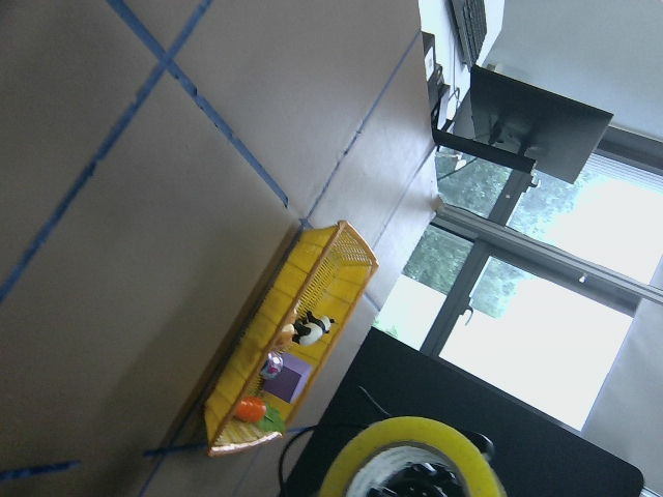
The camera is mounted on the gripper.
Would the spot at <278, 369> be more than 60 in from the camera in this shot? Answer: no
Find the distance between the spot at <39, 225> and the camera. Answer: 14.5 in
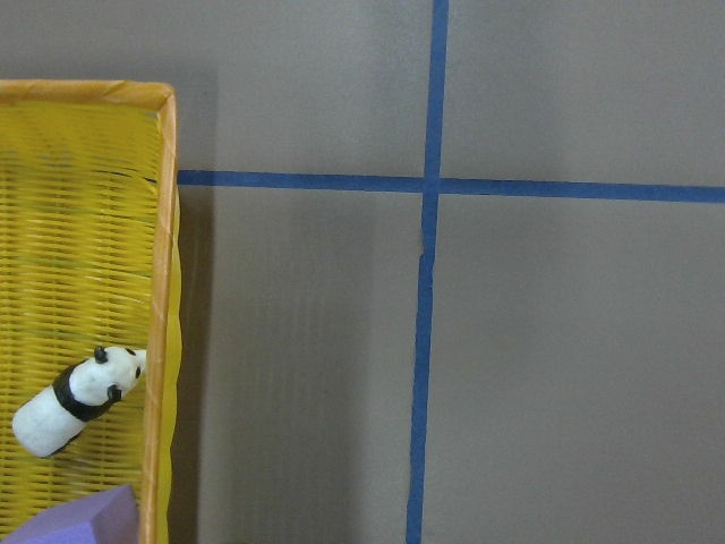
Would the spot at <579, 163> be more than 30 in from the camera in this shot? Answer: no
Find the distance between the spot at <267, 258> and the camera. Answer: 13.7 in
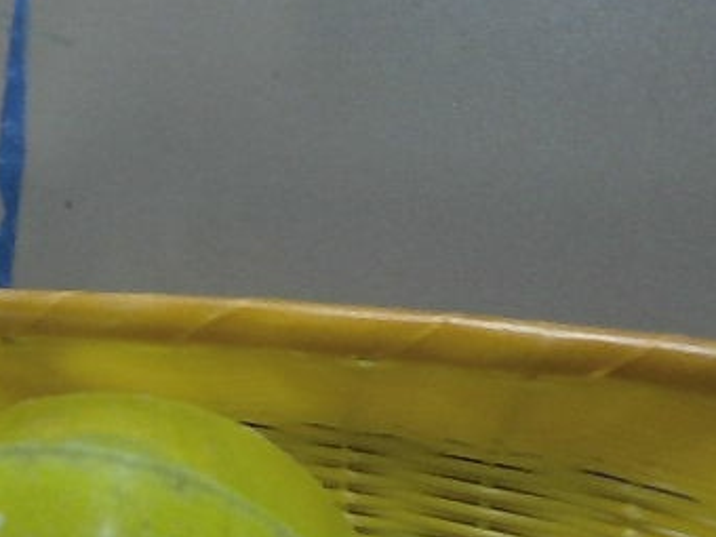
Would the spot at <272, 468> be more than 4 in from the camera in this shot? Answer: yes
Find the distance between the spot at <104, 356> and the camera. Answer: 9.1 in
